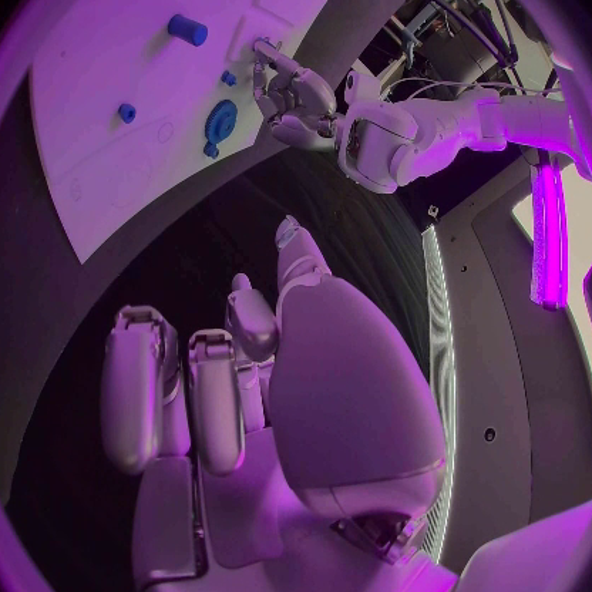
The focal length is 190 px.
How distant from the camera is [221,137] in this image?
0.828 feet

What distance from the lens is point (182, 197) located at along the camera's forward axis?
0.32 meters

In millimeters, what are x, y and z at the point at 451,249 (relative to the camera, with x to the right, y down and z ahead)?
(2022, -517, 1992)

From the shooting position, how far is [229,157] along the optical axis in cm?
37.9

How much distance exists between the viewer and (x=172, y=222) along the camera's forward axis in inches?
13.24

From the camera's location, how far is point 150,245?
296 millimetres

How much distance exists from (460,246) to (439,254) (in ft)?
1.00

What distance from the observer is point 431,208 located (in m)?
2.52

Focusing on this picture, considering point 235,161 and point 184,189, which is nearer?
point 184,189

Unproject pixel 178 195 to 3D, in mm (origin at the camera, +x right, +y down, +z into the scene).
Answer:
(-218, -154, 303)

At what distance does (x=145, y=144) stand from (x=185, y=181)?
0.491 ft

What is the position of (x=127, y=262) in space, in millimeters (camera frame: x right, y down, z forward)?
(-290, -52, 253)

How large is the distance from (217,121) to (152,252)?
0.22 m

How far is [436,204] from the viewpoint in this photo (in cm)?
249.8

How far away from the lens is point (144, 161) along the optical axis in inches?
6.61

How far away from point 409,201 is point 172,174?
3.17 m

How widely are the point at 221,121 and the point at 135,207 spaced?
15.7 centimetres

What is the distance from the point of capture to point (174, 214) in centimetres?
32.4

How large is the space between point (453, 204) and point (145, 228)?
375.5 centimetres
